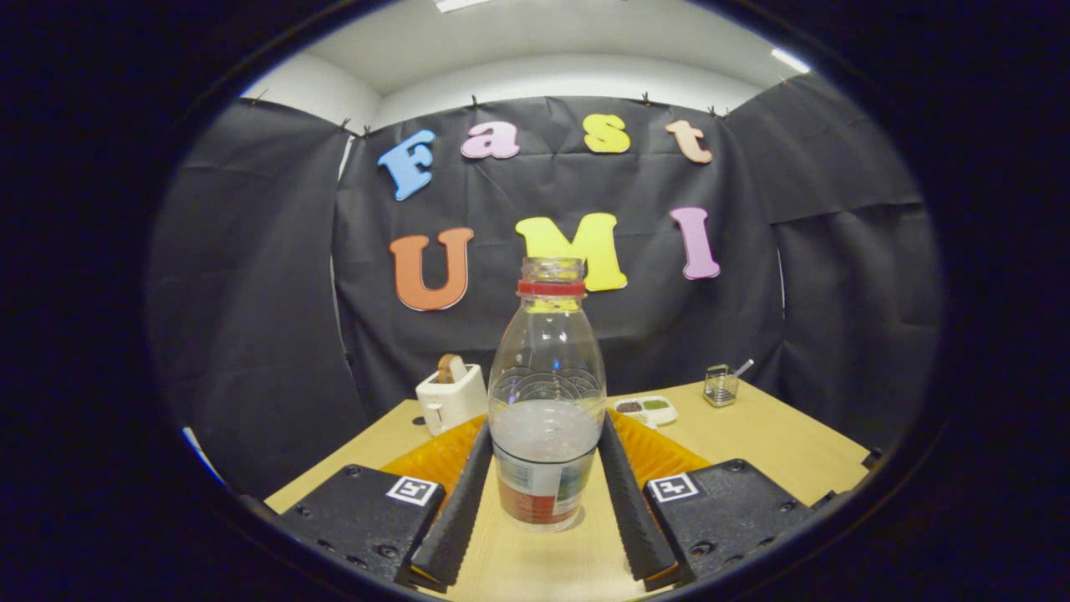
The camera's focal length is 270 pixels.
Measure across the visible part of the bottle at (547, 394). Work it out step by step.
Physical span: about 5.4 cm
Opposite edges: (488, 394), (605, 394)
Span in pixels = 605 - 488 = 117 px
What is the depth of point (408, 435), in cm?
59.3
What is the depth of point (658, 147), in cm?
88.1
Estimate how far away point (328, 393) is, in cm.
71.7
